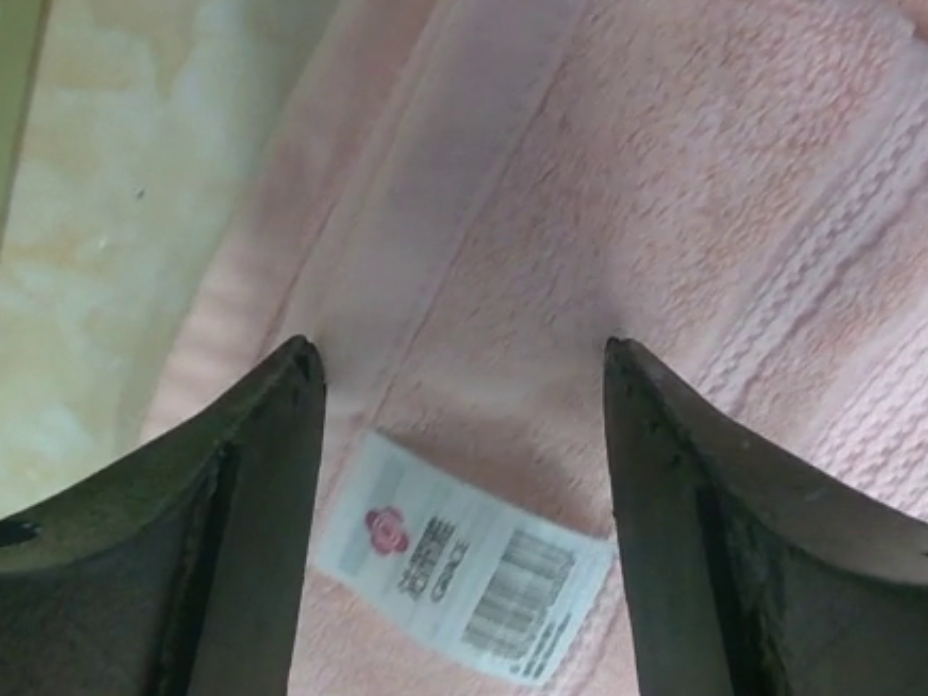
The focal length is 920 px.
the pink towel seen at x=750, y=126 lateral displacement from the jaws - 0.044 m right.
forward reach from the gripper tips to the pink towel - 0.024 m.
